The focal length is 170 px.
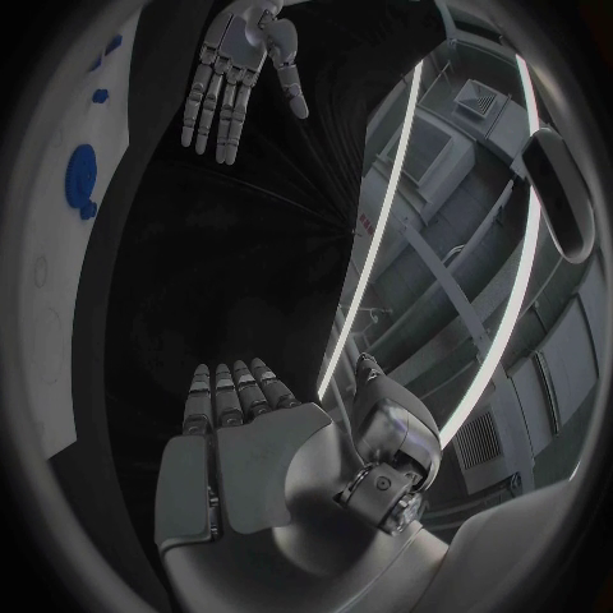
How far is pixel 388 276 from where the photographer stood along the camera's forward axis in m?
2.182

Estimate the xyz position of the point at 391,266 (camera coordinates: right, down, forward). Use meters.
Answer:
(1.232, -0.436, 2.148)

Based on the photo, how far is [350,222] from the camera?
1134mm

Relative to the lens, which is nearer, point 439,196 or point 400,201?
point 439,196

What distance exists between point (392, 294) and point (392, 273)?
22.5 centimetres

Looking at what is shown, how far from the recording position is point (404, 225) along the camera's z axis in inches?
71.01

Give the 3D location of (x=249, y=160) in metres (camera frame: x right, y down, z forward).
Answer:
(-0.239, -0.535, 0.659)

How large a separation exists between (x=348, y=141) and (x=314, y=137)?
0.298 m

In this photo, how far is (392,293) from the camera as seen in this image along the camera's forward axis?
7.069 ft

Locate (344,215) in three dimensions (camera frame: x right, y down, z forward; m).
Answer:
(0.299, -0.513, 1.126)

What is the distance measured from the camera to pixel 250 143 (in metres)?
0.651

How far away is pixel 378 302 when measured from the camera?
2.300 meters

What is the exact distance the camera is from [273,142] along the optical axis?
2.312ft

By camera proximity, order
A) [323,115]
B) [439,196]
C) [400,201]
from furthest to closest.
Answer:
[400,201], [439,196], [323,115]

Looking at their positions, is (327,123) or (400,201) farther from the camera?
(400,201)

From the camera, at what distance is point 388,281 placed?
7.168 ft

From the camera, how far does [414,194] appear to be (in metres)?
1.648

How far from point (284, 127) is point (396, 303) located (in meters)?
2.106

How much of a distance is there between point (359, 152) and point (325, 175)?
37.6 cm

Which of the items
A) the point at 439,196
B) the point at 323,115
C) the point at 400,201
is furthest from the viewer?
the point at 400,201

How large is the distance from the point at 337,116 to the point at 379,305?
6.448 ft

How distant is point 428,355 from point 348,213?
183.4cm
